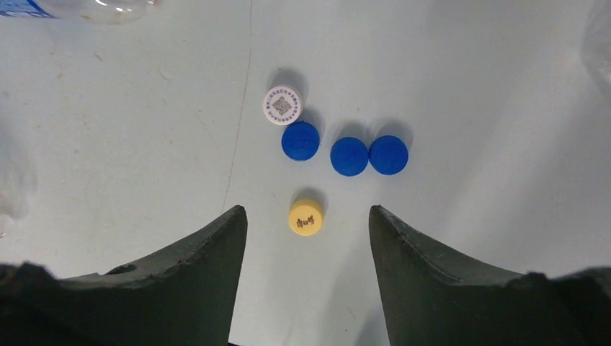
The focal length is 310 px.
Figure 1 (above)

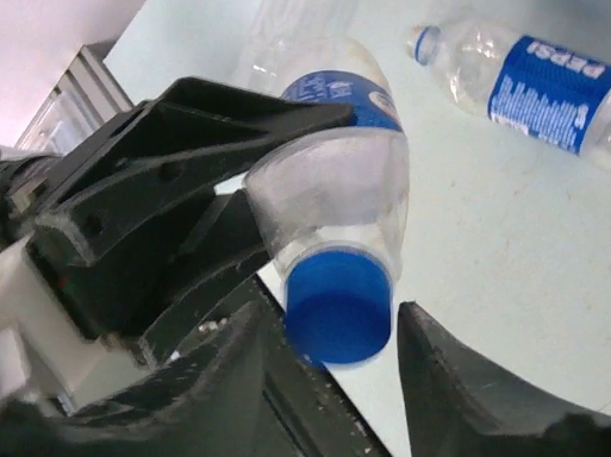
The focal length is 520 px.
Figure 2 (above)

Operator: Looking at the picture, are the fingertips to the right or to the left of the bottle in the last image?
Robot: left
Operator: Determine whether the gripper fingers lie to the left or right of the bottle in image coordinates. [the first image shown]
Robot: right
